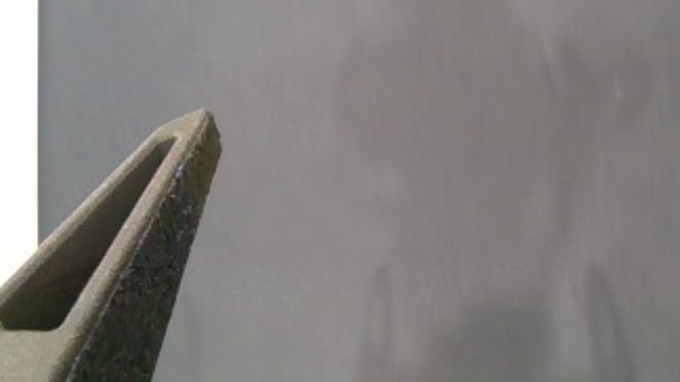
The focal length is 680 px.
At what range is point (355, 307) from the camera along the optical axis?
13.74 inches

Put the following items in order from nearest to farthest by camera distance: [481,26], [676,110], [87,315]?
1. [87,315]
2. [676,110]
3. [481,26]

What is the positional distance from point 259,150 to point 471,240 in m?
0.121

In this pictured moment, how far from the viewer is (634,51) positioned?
1.088ft

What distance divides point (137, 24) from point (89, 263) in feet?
1.067

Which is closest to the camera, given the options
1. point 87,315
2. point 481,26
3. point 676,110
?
point 87,315

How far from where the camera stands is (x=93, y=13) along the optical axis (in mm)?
400

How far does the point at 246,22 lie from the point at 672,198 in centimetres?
24.3

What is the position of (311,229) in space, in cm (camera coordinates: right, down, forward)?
(-1.3, 2.0, 35.9)

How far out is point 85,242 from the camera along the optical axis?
0.314 ft

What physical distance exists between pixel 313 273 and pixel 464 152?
0.099m

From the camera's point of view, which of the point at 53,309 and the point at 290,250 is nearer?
the point at 53,309

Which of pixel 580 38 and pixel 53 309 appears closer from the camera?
pixel 53 309

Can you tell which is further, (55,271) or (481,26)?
(481,26)

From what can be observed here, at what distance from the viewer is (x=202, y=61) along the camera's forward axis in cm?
38.2

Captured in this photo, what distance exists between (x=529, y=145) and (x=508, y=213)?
3.6cm

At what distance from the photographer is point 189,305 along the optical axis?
0.368 metres

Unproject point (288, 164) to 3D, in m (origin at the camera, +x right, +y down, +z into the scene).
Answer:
(-0.026, -0.014, 0.365)

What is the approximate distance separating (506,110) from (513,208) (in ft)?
0.168

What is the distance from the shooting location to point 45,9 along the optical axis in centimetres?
40.6

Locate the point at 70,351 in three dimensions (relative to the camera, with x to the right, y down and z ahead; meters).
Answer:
(-0.029, 0.017, 0.078)

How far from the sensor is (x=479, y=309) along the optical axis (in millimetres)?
335

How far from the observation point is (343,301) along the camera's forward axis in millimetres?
351
